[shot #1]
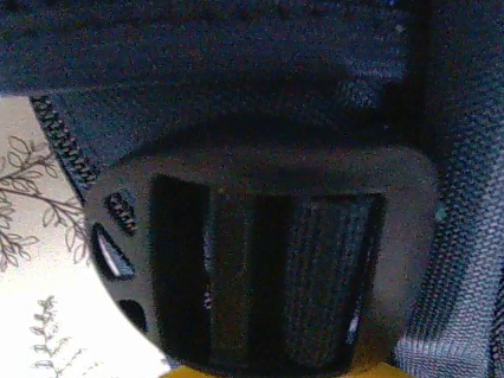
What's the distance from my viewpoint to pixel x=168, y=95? 7cm.
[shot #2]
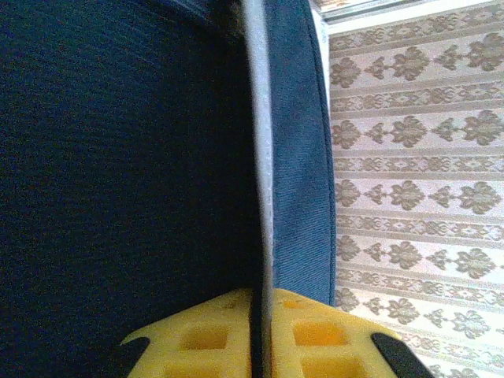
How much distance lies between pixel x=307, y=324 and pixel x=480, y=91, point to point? 71cm.
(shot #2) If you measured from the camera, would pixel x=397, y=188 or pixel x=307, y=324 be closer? Pixel x=307, y=324.
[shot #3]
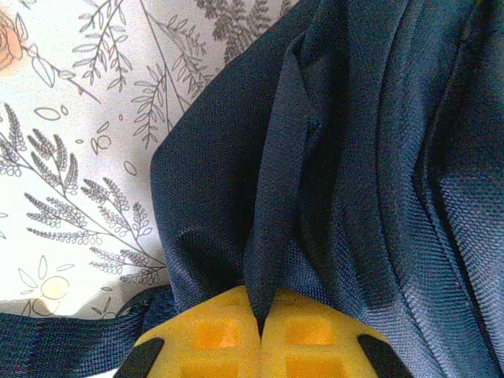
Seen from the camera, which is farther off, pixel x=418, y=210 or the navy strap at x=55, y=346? The navy strap at x=55, y=346.
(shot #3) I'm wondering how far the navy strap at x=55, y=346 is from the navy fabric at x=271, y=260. 11cm.
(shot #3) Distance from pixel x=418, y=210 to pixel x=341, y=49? 6cm.
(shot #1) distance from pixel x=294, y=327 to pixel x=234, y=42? 4cm.
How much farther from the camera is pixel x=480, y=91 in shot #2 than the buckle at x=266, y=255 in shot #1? 53cm.
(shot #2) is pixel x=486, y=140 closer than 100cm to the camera Yes.
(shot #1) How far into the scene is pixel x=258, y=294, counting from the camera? 6cm.
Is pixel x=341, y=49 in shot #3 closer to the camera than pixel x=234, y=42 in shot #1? No.
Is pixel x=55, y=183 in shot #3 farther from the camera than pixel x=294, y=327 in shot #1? Yes.
